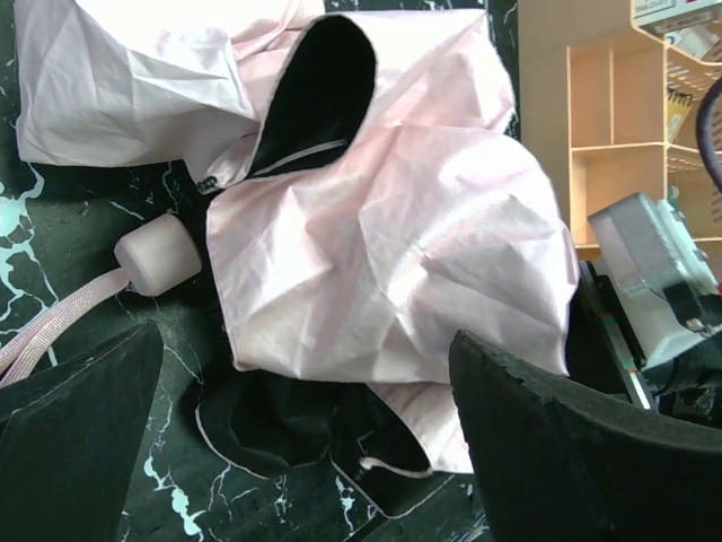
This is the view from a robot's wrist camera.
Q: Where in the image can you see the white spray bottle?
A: This image doesn't seem to have a white spray bottle in it.
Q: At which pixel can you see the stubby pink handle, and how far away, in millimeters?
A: 160,254, 182 millimetres
